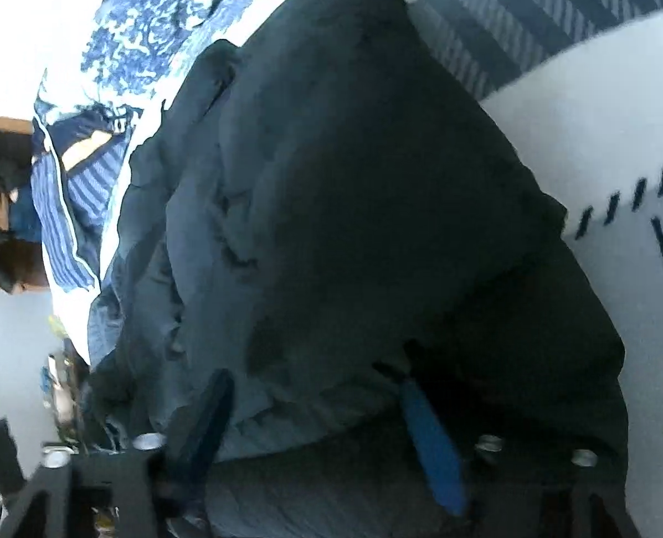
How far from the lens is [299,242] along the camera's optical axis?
0.141 m

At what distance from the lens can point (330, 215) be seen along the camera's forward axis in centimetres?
13.6

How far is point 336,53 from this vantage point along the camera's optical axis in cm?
14.3

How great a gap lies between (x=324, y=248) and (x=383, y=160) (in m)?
0.042

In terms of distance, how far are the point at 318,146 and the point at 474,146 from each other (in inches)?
2.53

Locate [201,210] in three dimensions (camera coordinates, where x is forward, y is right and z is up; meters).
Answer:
(0.195, -0.079, 0.036)

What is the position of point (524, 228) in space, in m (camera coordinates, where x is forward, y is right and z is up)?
(0.110, 0.071, 0.016)

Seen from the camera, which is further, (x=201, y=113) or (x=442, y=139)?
(x=201, y=113)

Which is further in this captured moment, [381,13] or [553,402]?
[381,13]

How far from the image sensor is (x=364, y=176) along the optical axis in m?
0.130

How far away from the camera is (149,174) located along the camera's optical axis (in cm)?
29.4

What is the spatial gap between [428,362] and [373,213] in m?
0.062

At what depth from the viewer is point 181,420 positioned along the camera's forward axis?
0.089 meters

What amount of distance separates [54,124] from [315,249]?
84.0 cm

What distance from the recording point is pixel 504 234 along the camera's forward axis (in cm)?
11.2

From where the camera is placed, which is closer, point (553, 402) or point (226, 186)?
point (553, 402)

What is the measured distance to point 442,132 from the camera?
0.396 feet
